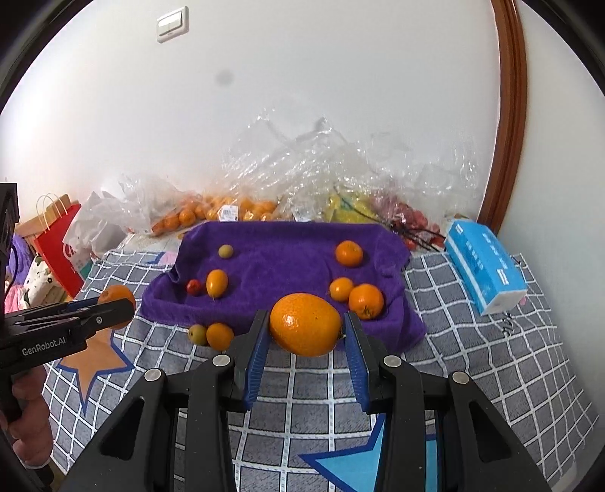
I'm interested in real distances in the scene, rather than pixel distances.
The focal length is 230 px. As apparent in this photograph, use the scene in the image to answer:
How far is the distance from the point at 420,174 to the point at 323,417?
0.481m

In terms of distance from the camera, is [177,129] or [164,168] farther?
[164,168]

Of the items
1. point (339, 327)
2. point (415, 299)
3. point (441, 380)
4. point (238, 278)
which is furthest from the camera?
point (238, 278)

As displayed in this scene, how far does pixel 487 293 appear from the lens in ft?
0.815

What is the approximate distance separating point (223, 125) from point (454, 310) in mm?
562

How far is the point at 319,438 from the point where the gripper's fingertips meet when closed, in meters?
0.145

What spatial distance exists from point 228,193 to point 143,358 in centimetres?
36.1

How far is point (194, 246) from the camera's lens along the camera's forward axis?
376 mm

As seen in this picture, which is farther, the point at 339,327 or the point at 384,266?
the point at 384,266

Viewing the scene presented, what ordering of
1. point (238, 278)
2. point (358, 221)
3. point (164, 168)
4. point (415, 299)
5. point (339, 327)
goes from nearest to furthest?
point (339, 327) < point (415, 299) < point (238, 278) < point (358, 221) < point (164, 168)

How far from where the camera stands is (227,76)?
14.45 inches

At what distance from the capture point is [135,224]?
0.387 meters

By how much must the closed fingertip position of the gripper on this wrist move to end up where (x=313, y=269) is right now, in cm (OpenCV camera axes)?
(0.9, -1.9, 22.9)

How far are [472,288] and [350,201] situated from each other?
0.858ft

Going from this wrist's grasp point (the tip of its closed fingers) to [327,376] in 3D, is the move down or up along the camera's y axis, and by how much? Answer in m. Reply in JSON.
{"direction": "down", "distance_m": 0.092}

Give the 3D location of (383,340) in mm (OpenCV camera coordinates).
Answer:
(85, 91, 237)

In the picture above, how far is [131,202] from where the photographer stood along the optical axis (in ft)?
1.180

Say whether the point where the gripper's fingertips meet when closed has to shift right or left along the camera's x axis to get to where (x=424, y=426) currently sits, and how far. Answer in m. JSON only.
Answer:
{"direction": "right", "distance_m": 0.031}

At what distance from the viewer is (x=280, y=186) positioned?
457 millimetres

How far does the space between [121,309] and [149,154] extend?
0.541 metres

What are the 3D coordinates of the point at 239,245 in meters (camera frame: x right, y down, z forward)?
(-0.121, -0.021, 0.411)

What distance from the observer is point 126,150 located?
1.513ft

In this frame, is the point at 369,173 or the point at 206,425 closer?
the point at 206,425

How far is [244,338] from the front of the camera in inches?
3.61

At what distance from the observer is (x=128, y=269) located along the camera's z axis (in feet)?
1.194

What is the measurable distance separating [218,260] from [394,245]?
0.971 feet

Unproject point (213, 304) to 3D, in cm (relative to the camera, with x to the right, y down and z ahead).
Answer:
(-13.1, 6.6, 30.6)
